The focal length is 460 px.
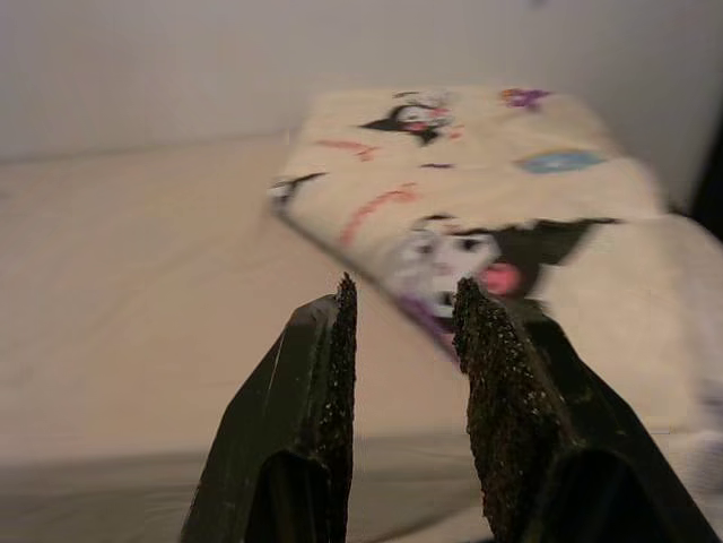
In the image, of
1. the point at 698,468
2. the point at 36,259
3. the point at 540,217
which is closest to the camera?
the point at 698,468

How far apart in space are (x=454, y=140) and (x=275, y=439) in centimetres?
89.2

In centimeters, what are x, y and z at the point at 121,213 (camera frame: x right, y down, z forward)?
(-46.9, -10.6, 91.7)

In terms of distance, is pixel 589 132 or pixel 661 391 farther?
pixel 589 132

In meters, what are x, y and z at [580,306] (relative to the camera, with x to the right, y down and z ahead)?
(0.200, 0.035, 0.414)

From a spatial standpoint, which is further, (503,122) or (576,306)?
(503,122)

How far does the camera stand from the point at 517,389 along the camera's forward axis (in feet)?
0.227

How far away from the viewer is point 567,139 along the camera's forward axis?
83.9 cm

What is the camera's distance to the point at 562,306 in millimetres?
421

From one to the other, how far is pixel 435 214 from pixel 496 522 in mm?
501

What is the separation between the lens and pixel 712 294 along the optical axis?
47.0 cm

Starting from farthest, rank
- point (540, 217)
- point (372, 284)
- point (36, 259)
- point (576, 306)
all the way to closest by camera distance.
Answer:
1. point (36, 259)
2. point (372, 284)
3. point (540, 217)
4. point (576, 306)

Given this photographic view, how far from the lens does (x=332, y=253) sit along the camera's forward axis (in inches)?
27.90

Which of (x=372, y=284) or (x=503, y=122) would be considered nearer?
(x=372, y=284)

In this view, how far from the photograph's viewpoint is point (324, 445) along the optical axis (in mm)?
63

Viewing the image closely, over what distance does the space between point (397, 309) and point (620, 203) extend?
278 mm

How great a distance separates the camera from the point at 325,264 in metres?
0.691

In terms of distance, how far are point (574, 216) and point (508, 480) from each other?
48.0 centimetres

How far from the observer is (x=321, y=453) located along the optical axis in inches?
2.43

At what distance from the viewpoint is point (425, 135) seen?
3.031ft

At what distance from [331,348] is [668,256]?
0.456 meters

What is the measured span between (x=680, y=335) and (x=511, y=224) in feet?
0.651

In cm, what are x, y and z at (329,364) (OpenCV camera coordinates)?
(-0.4, 1.5, 7.2)
